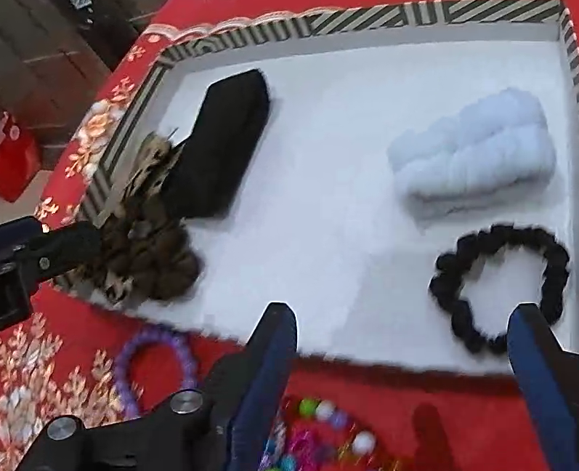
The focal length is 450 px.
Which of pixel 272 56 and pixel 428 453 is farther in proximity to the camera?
pixel 272 56

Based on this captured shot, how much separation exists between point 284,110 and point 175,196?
0.322 ft

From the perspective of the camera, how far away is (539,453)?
0.158 meters

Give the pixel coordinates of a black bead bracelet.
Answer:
[500,287]

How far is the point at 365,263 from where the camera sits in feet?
0.766

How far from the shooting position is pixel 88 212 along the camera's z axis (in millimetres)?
319

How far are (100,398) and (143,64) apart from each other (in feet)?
1.100

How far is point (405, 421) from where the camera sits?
0.632 ft

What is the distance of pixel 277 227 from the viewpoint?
269 mm

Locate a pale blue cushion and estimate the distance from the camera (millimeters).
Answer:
[475,153], 196 millimeters

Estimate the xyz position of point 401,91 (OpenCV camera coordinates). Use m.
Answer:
(0.071, -0.094, 0.274)

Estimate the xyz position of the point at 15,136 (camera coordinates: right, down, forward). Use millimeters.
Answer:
(-1536, -483, 2084)

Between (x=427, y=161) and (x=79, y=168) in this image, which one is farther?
(x=79, y=168)

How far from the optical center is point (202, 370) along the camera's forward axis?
0.250 metres

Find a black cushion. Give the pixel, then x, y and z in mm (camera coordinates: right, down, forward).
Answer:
(219, 145), at (-46, -56, 282)

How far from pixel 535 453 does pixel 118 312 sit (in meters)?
0.267

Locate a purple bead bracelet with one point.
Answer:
(150, 363)

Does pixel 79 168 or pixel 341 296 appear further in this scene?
pixel 79 168

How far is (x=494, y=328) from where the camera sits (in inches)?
7.43

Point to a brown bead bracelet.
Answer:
[150, 257]

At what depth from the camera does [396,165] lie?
0.223 meters

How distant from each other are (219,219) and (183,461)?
23.0 centimetres
